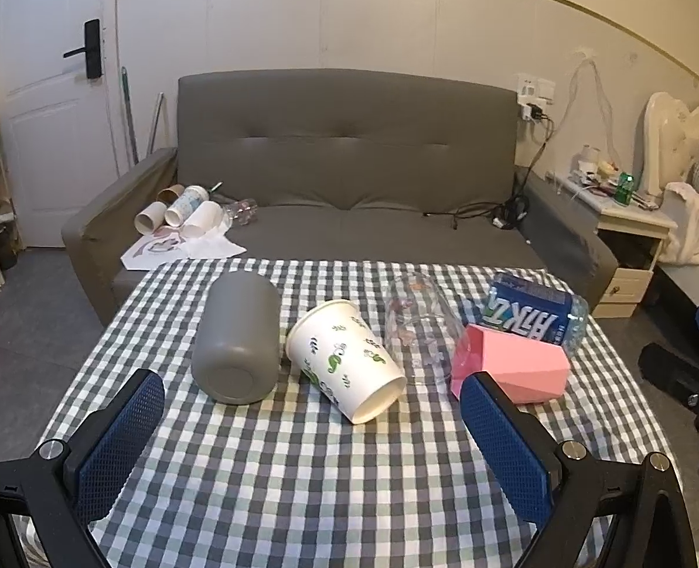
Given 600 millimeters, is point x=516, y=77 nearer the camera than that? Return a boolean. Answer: false
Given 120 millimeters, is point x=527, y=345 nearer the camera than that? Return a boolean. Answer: false
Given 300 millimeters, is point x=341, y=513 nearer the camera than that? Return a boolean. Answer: true
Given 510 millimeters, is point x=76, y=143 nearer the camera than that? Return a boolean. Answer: false
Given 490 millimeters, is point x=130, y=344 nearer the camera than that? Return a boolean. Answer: true
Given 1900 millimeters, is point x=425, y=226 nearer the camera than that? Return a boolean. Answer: true
